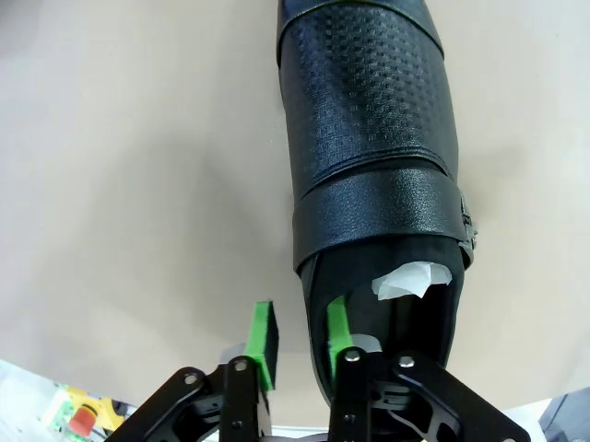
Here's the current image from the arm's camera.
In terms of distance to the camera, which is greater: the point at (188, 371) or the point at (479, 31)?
point at (479, 31)

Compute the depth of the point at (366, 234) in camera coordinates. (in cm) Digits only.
10.4

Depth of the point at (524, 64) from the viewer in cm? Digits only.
16.2

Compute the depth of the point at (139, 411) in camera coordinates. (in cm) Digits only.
8.2

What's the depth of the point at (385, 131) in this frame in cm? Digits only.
11.4

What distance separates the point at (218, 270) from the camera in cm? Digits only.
20.9

